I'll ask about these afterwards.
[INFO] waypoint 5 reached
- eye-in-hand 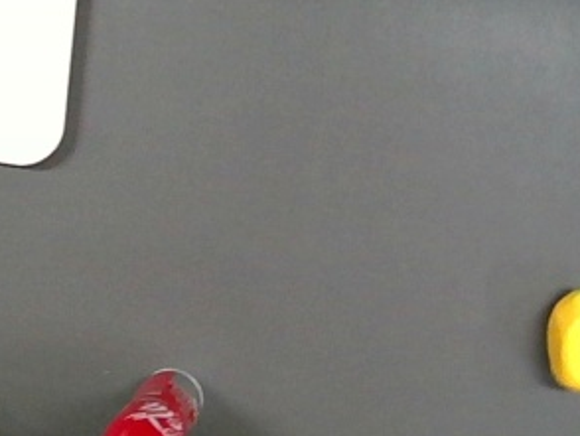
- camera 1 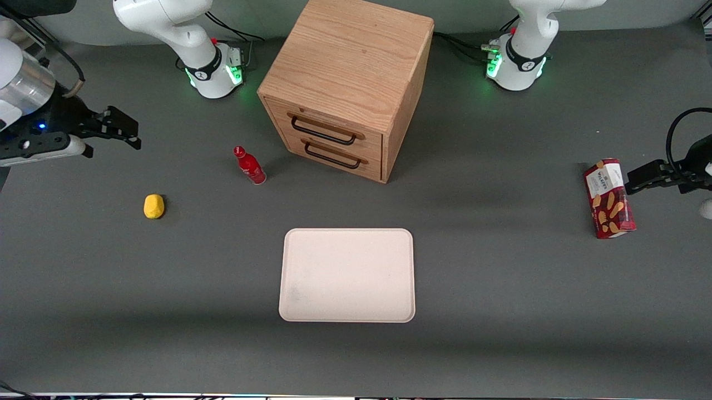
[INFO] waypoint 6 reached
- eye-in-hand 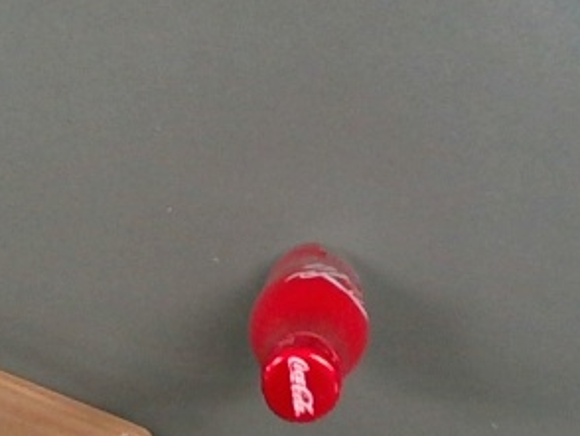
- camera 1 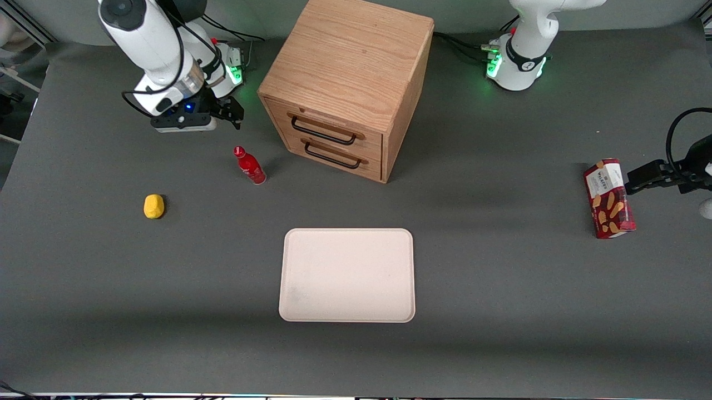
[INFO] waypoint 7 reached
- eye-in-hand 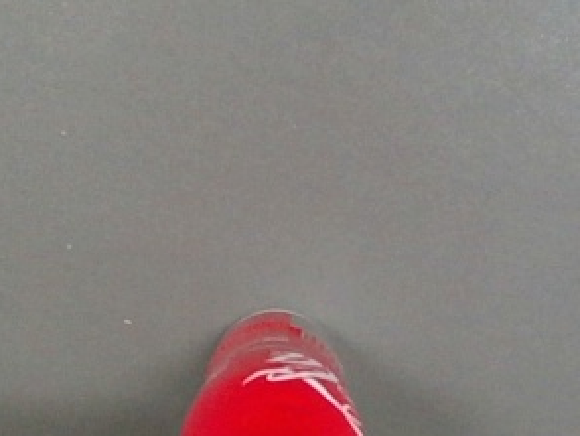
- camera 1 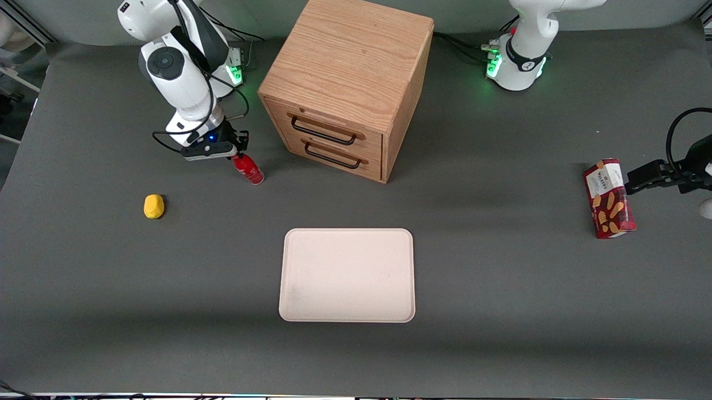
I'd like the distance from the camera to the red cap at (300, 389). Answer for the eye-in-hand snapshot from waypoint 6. That's 25.3cm.
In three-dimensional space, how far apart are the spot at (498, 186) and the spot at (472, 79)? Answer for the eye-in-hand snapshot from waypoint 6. 6.1cm
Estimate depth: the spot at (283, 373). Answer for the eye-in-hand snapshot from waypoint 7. Around 19.8cm.
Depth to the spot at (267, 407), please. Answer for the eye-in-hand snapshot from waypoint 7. About 18.3cm.
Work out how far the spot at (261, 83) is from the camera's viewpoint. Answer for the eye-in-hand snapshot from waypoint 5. 59.5cm or so.
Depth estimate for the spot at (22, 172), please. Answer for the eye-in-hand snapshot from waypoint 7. About 31.1cm.
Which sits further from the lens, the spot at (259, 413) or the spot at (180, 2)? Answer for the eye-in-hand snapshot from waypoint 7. Probably the spot at (180, 2).
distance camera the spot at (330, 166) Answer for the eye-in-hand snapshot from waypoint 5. It's about 59.9cm away.
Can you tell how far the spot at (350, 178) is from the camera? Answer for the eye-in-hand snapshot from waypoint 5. Roughly 59.9cm from the viewpoint.
